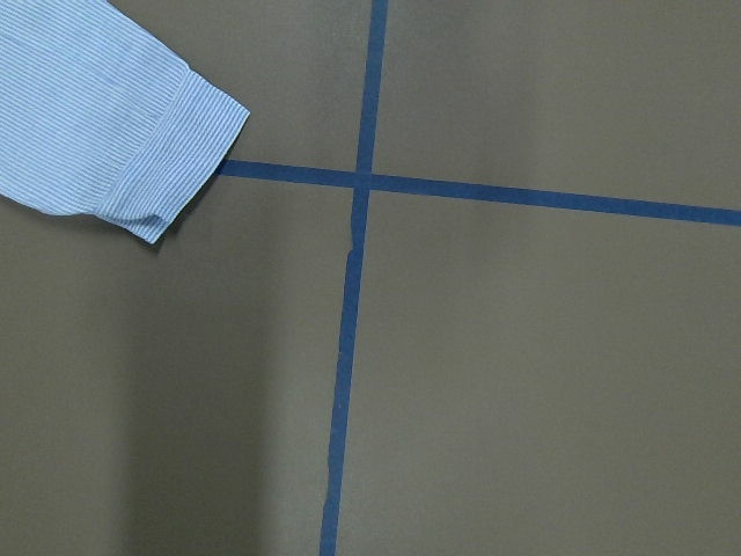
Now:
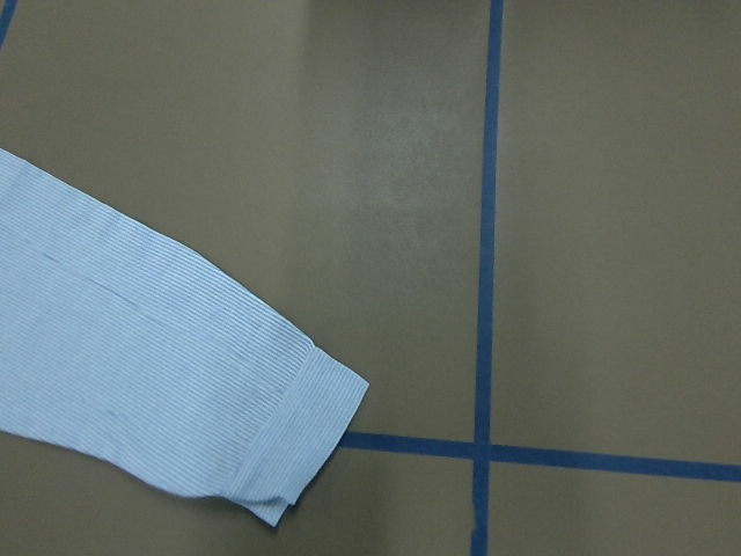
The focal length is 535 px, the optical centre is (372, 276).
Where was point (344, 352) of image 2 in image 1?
[223, 78]
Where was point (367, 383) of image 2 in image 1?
[248, 112]
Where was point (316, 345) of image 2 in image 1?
[192, 69]
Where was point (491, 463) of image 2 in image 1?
[370, 191]
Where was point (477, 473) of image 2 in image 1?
[357, 200]
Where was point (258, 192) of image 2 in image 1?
out of view
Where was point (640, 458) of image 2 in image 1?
[515, 188]
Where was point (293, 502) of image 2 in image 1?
[170, 221]
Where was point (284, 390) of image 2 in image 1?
[158, 116]
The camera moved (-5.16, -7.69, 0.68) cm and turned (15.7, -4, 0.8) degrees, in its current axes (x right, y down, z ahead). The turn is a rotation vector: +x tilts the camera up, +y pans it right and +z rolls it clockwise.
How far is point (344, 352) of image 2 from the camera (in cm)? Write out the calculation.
Same point in image 1: (223, 78)
Lens distortion: small
Without the rotation = (223, 78) rotated by (-15.7, 4, -0.8) degrees = (269, 236)
Disparity in y = 236 − 352 = -116 px
Pixels from centre = 236 − 276 = -40 px
Depth = (focal length × move down − pixels from centre × move ahead) ÷ disparity = (535 × (-7.69) − (-40) × 0.68) ÷ (-116) = (-4114.15 − (-27.2)) ÷ (-116) = -4086.95 ÷ (-116) = 35.2 cm
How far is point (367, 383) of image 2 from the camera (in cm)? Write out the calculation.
Same point in image 1: (248, 112)
Lens distortion: small
Without the rotation = (248, 112) rotated by (-15.7, 4, -0.8) degrees = (290, 266)
Disparity in y = 266 − 383 = -117 px
Pixels from centre = 266 − 276 = -10 px
Depth = (focal length × move down − pixels from centre × move ahead) ÷ disparity = (535 × (-7.69) − (-10) × 0.68) ÷ (-117) = (-4114.15 − (-6.8)) ÷ (-117) = -4107.35 ÷ (-117) = 35.1 cm
